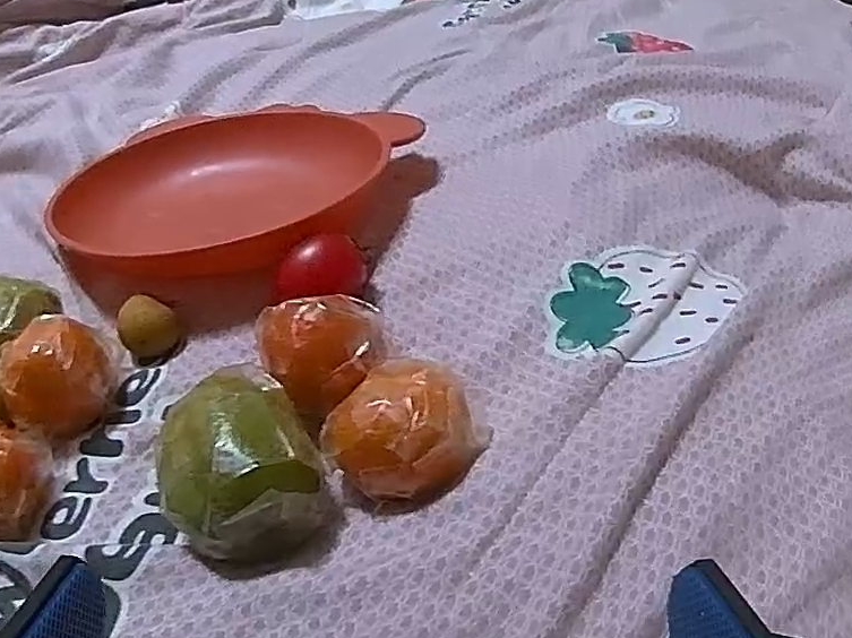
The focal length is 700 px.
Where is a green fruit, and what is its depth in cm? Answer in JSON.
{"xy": [238, 473], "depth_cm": 16.3}
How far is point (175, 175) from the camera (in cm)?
32.1
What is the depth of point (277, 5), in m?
0.51
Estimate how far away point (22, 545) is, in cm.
17.9
